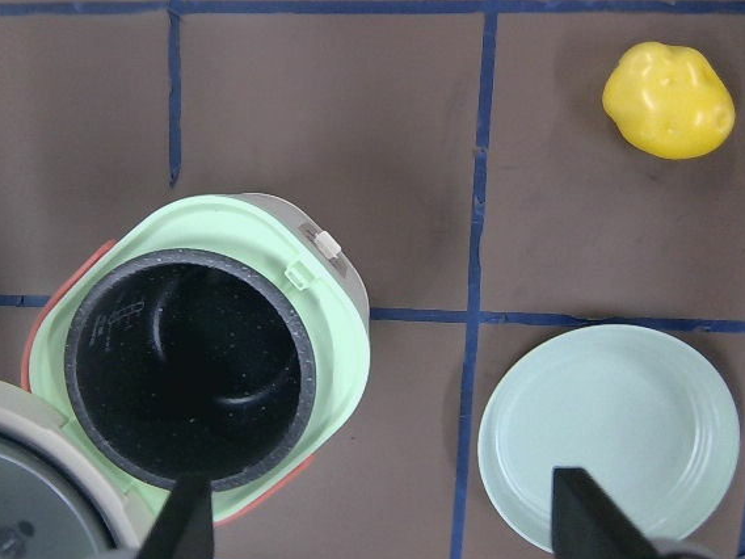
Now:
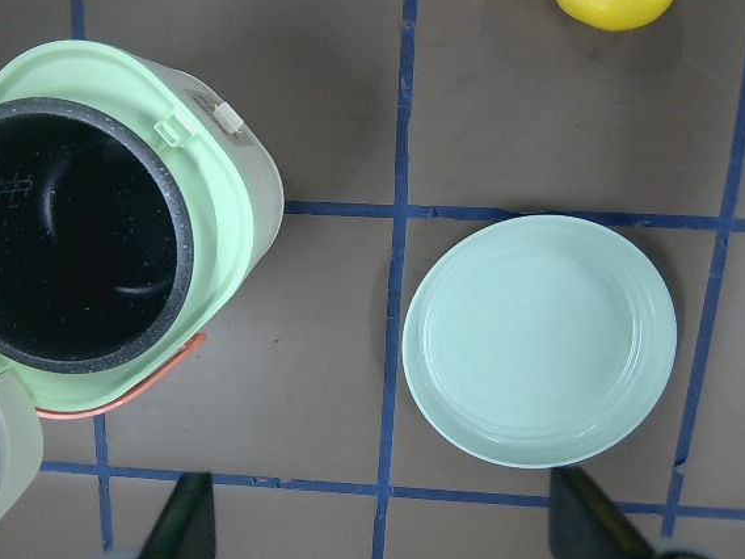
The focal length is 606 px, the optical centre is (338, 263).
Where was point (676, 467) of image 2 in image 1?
[739, 558]
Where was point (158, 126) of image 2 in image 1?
[288, 272]
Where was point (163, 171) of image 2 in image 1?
[293, 313]
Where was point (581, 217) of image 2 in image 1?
[645, 325]
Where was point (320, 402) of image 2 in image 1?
[394, 496]
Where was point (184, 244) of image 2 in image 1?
[308, 377]
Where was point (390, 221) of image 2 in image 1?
[463, 326]
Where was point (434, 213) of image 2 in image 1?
[506, 319]
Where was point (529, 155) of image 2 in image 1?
[594, 266]
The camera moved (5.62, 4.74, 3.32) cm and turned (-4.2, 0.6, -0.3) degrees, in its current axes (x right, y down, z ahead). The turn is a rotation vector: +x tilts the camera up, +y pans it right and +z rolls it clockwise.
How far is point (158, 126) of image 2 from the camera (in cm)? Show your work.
In image 1: (288, 272)
Lens distortion: small
Without the rotation = (288, 272) rotated by (4.2, -0.6, 0.3) degrees = (282, 227)
Disparity in x = 282 − 158 = 124 px
Pixels from centre = 282 − 338 = -56 px
Depth = (focal length × move right − pixels from centre × move ahead) ÷ disparity = (606 × 5.62 − (-56) × 3.32) ÷ 124 = (3405.72 − (-185.92)) ÷ 124 = 3591.64 ÷ 124 = 29.0 cm
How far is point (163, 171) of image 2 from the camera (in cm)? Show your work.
In image 1: (293, 313)
Lens distortion: small
Without the rotation = (293, 313) rotated by (4.2, -0.6, 0.3) degrees = (287, 268)
Disparity in x = 287 − 163 = 124 px
Pixels from centre = 287 − 338 = -51 px
Depth = (focal length × move right − pixels from centre × move ahead) ÷ disparity = (606 × 5.62 − (-51) × 3.32) ÷ 124 = (3405.72 − (-169.32)) ÷ 124 = 3575.04 ÷ 124 = 28.8 cm
